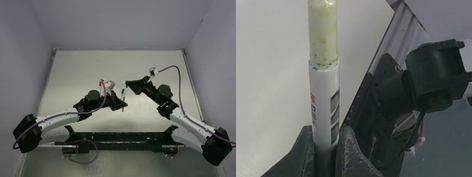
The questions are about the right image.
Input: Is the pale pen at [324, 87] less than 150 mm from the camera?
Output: Yep
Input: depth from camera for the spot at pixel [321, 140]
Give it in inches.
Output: 4.3 in
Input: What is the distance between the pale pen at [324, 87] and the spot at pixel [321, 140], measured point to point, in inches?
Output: 0.9 in
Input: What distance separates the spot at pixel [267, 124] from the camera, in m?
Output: 0.339 m
